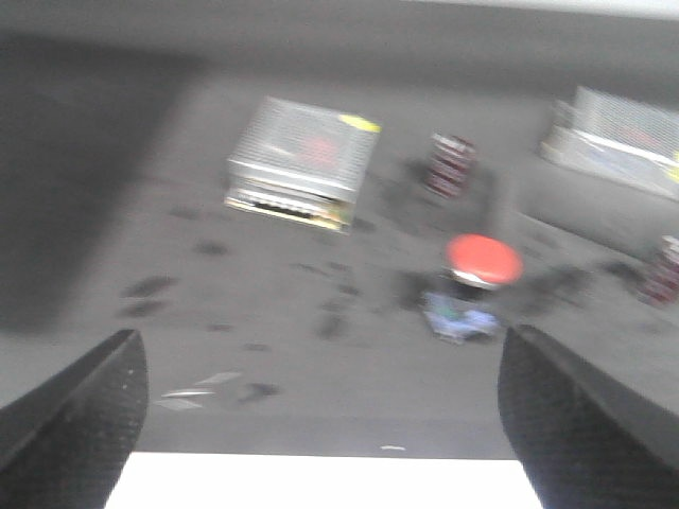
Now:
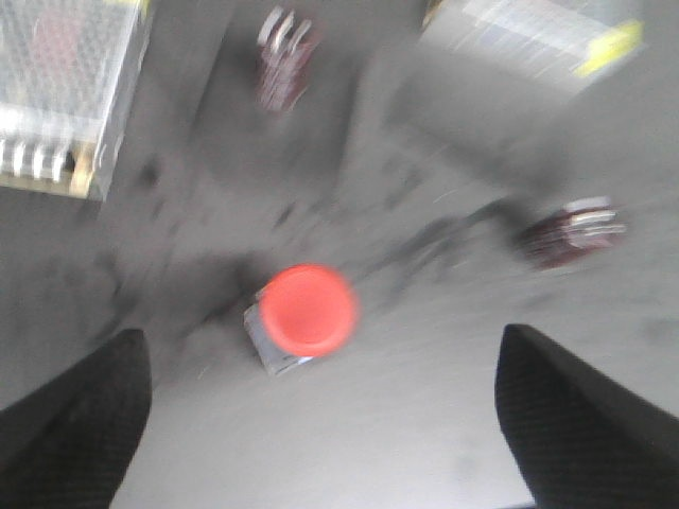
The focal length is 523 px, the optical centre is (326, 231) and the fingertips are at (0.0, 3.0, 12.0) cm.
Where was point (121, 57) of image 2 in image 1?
[365, 158]
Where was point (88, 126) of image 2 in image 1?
[344, 192]
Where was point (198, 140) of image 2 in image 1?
[395, 213]
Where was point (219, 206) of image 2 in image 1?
[409, 245]
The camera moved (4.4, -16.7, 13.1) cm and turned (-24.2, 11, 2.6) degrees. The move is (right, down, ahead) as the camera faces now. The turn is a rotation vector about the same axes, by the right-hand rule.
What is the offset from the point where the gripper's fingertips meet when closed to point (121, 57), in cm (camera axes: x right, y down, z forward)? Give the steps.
In image 1: (365, 158)
Lens distortion: small
Corrected for the turn = (365, 158) rotated by (24.2, -11, -2.6) degrees = (251, -99)
Parallax in y = -99 - 57 = -156 px
Pixels from centre = -99 - 231 = -330 px
Depth = (focal length * move down - pixels from centre * move ahead) / parallax = (523 * (-16.7) - (-330) * 13.1) / (-156) = (-8734.1 - (-4323)) / (-156) = -4411.1 / (-156) = 28.3 cm
Right of the camera = (x - centre x) * depth / focal length = (121 - 326) * 28.3 / 523 = -11.1 cm
Down from the camera = (y - centre y) * depth / focal length = (57 - 231) * 28.3 / 523 = -9.4 cm
From the fingertips = (right, down, depth) - fingertips = (-11.1, -9.4, 28.3) - (0.0, 3.0, 12.0) = (-11.1, -12.4, 16.3) cm
Between the fingers? no
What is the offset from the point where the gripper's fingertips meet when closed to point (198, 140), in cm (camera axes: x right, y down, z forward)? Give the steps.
In image 1: (395, 213)
Lens distortion: small
Corrected for the turn = (395, 213) rotated by (24.2, -11, -2.6) degrees = (288, -27)
Parallax in y = -27 - 140 = -167 px
Pixels from centre = -27 - 231 = -258 px
Depth = (focal length * move down - pixels from centre * move ahead) / parallax = (523 * (-16.7) - (-258) * 13.1) / (-167) = (-8734.1 - (-3379.8)) / (-167) = -5354.3 / (-167) = 32.1 cm
Right of the camera = (x - centre x) * depth / focal length = (198 - 326) * 32.1 / 523 = -7.9 cm
Down from the camera = (y - centre y) * depth / focal length = (140 - 231) * 32.1 / 523 = -5.6 cm
From the fingertips = (right, down, depth) - fingertips = (-7.9, -5.6, 32.1) - (0.0, 3.0, 12.0) = (-7.9, -8.6, 20.1) cm
Between the fingers? no
